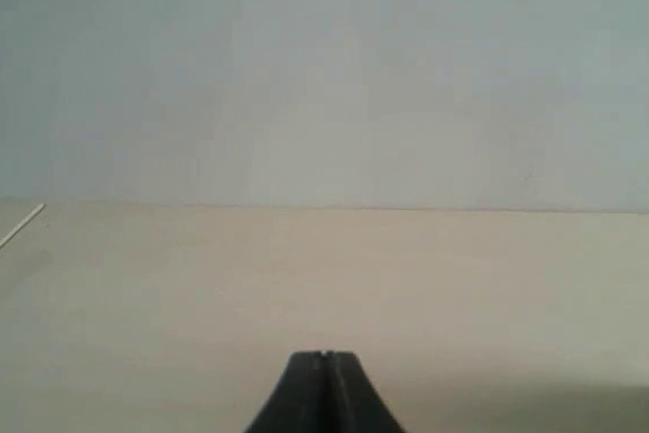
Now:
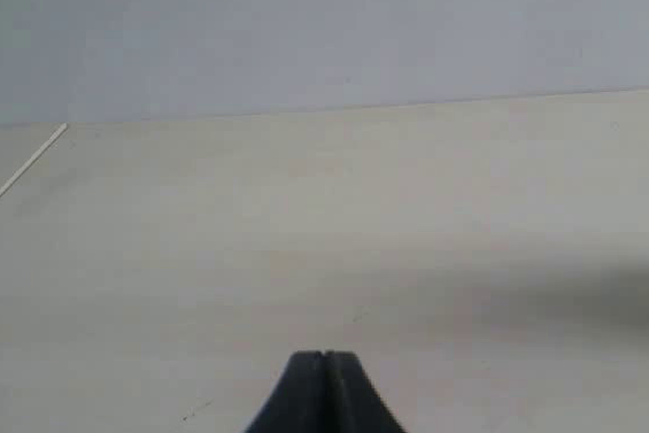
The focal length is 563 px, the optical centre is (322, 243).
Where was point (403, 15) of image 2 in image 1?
[369, 133]
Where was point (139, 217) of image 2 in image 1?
[108, 306]
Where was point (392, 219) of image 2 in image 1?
[348, 324]
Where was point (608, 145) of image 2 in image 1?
[545, 264]
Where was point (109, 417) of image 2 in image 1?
out of view
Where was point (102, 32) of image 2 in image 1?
[89, 125]
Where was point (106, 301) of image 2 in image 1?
[68, 393]
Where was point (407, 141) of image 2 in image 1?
[367, 246]
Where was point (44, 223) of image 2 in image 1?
[13, 306]
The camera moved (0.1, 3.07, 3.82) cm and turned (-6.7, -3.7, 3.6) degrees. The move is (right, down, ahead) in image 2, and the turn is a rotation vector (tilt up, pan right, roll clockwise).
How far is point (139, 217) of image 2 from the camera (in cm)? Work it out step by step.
In image 1: (108, 306)
Lens distortion: small
Without the rotation = (108, 306) rotated by (6.7, 3.7, -3.6) degrees = (152, 251)
Shift in y = 251 - 217 = 34 px
Pixels from centre = 251 - 243 = 8 px
Depth = (focal length × move down - pixels from centre × move ahead) / shift = (563 × 3.07 - 8 × 3.82) / 34 = (1728.41 - 30.56) / 34 = 1697.85 / 34 = 49.9 cm
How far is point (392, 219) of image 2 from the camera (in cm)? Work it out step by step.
In image 1: (348, 324)
Lens distortion: small
Without the rotation = (348, 324) rotated by (6.7, 3.7, -3.6) degrees = (387, 255)
Shift in y = 255 - 219 = 36 px
Pixels from centre = 255 - 243 = 12 px
Depth = (focal length × move down - pixels from centre × move ahead) / shift = (563 × 3.07 - 12 × 3.82) / 36 = (1728.41 - 45.84) / 36 = 1682.57 / 36 = 46.7 cm
